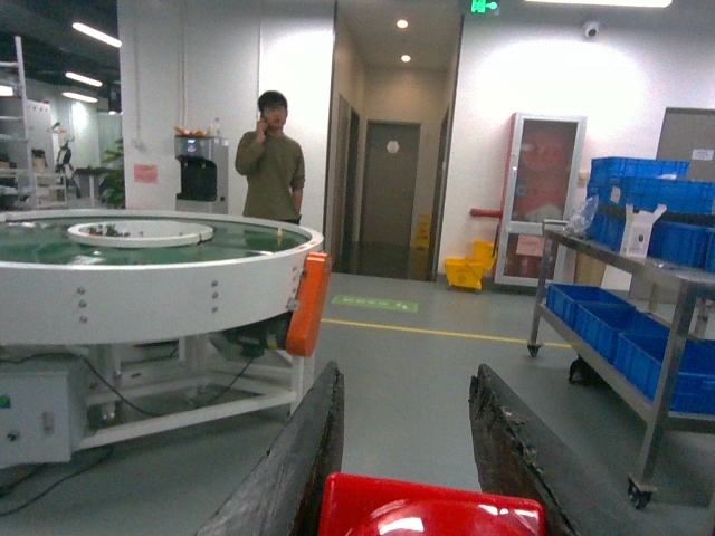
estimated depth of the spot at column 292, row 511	0.2 feet
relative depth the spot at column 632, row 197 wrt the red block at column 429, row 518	7.2 feet
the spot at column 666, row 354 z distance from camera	5.3 feet
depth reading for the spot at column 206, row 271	4.8 feet
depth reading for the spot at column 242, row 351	6.3 feet
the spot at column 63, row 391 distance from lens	4.7 feet
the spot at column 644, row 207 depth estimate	7.4 feet
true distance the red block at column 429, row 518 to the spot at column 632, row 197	8.6 feet
